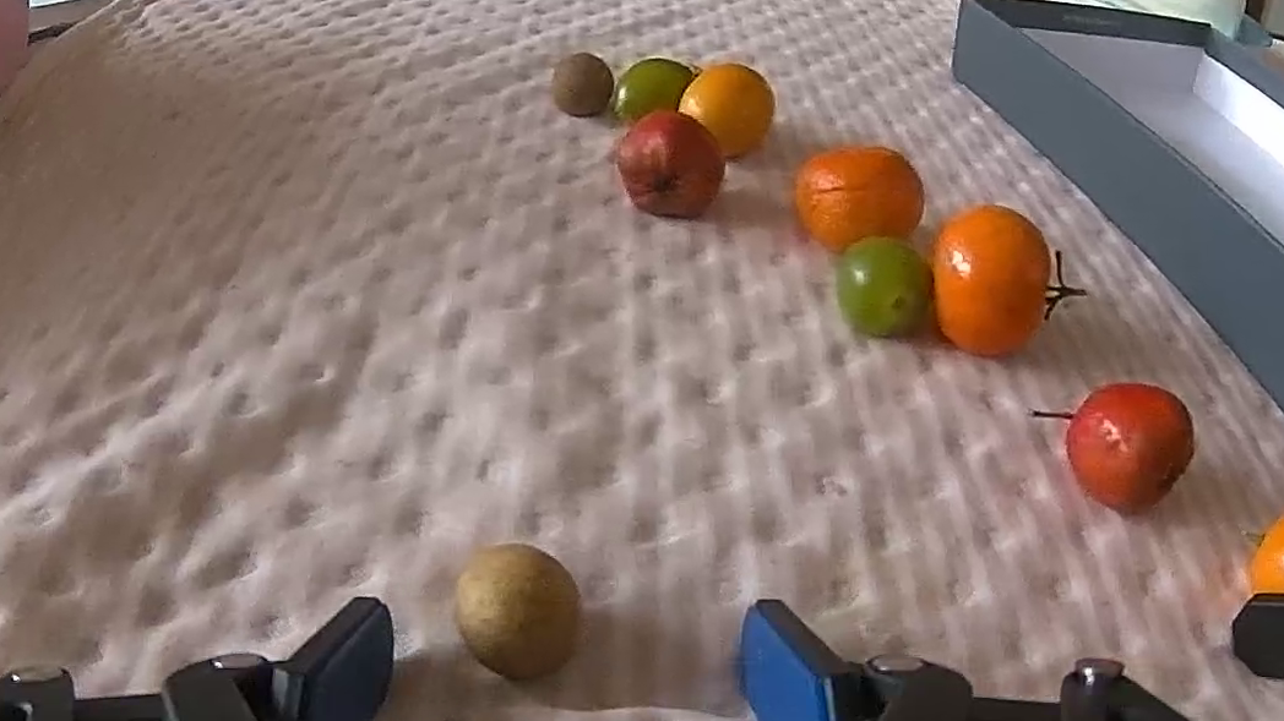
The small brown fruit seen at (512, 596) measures 1 inch across.
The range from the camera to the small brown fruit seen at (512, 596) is 6 inches.
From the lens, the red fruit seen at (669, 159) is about 11 inches away.
